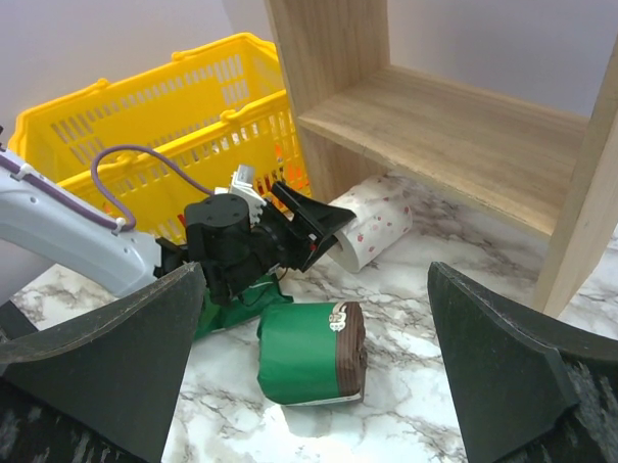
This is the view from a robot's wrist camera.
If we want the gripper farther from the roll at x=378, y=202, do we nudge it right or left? left
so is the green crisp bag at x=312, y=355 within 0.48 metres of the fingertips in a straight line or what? Yes.
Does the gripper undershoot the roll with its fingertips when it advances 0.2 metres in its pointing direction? Yes.
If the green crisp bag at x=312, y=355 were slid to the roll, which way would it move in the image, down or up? up
